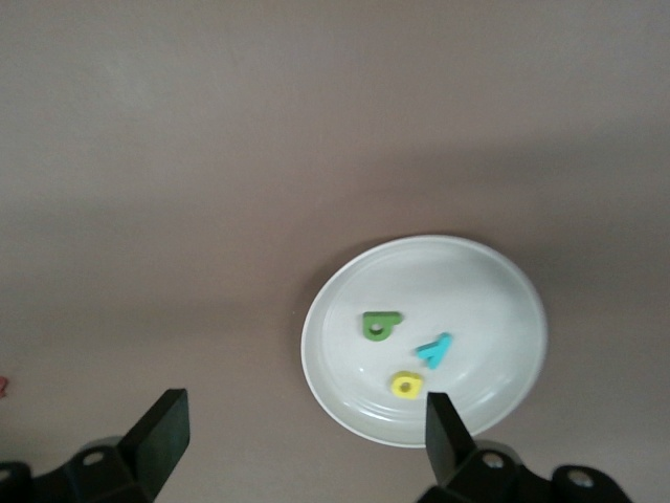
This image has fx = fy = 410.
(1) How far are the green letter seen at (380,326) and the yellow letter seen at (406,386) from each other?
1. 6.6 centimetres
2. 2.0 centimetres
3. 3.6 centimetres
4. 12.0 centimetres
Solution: 1.
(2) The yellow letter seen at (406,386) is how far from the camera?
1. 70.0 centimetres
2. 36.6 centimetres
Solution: 2.
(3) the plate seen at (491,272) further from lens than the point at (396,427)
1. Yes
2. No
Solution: 2.
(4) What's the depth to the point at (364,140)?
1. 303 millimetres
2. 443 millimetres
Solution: 1.
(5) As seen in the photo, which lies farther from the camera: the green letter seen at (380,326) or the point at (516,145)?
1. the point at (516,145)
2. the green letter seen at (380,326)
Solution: 2.
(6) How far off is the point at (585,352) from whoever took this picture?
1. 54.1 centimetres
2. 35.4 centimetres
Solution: 2.
